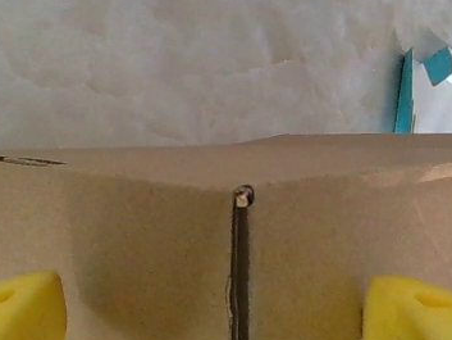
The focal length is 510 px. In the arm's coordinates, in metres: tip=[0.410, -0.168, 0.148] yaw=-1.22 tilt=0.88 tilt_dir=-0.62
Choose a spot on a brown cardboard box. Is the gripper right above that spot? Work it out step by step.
Brown cardboard box: pixel (215, 293)
Where the gripper would land: (213, 298)
Offset right in the image ≈ -0.010 m
Offset up in the image ≈ 0.007 m
Image right, in the arm's axes = (cos(yaw), sin(yaw)) = (cos(-1.22), sin(-1.22)) = (0.344, -0.939)
Image up, in the arm's axes = (-sin(yaw), cos(yaw)) = (0.939, 0.344)
Move = offset right × image right + offset up × image up = -0.010 × (0.344, -0.939) + 0.007 × (0.939, 0.344) = (0.003, 0.012) m
Goal = tip + move = (0.410, -0.168) + (0.003, 0.012) = (0.413, -0.156) m
Distance to move = √(0.003² + 0.012²) = 0.012 m
Lined up (within 0.02 m)? 0.012 < 0.02, so yes
